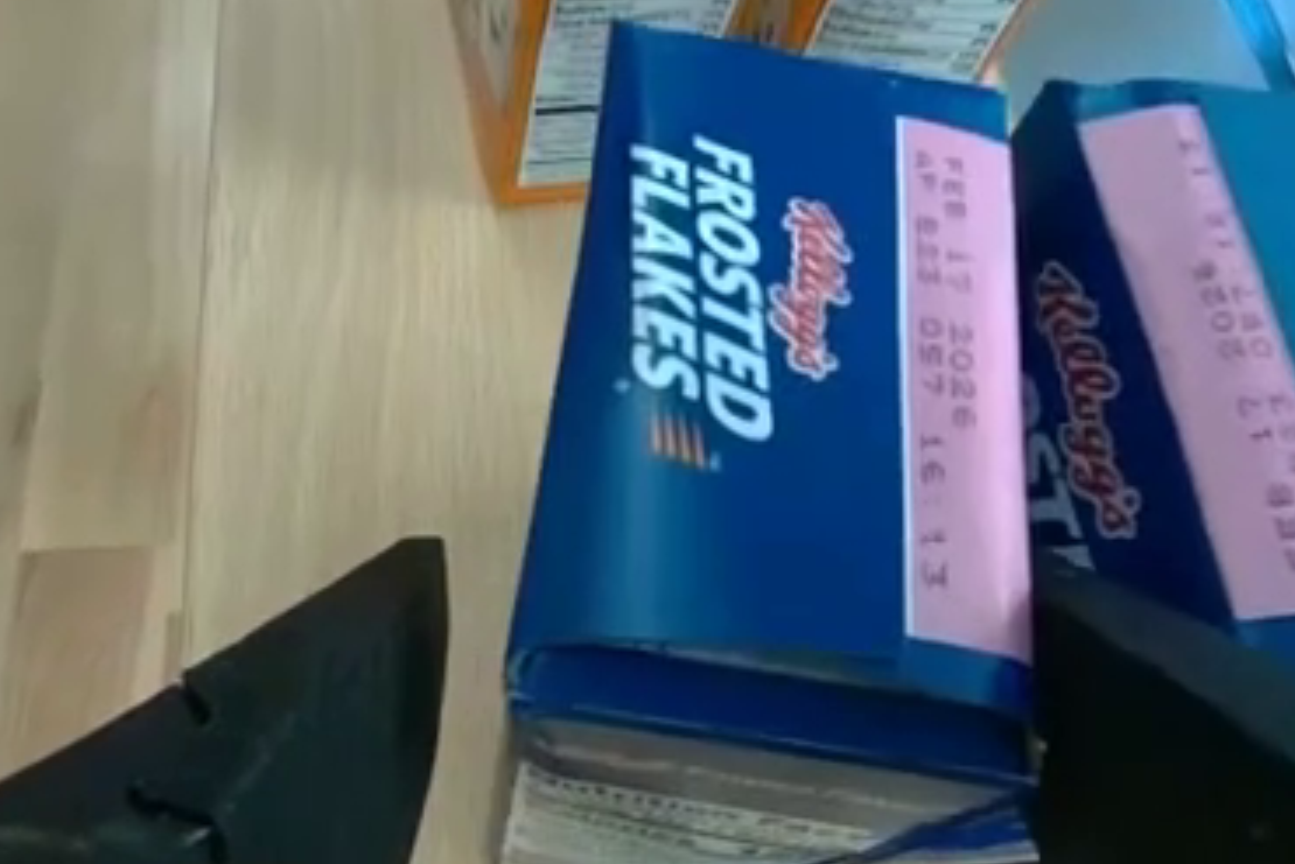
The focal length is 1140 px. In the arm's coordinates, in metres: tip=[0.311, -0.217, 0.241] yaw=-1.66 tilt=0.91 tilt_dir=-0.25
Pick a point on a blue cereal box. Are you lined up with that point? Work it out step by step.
Blue cereal box: at (768, 652)
Spot straight below the gripper: (723, 576)
Error right in the picture ≈ -0.004 m
Error up in the picture ≈ -0.013 m
Picture right, in the arm's axes = (cos(yaw), sin(yaw)) = (cos(-1.66), sin(-1.66)) = (-0.089, -0.996)
Picture up, in the arm's axes = (-sin(yaw), cos(yaw)) = (0.996, -0.089)
Move = error right × picture right + error up × picture up = -0.004 × (-0.089, -0.996) + (-0.013) × (0.996, -0.089) = (-0.013, 0.005) m
Target = tip + move = (0.311, -0.217) + (-0.013, 0.005) = (0.298, -0.212) m
Distance to move = √((-0.013)² + 0.005²) = 0.014 m
Lined up (within 0.02 m)? 0.014 < 0.02, so yes
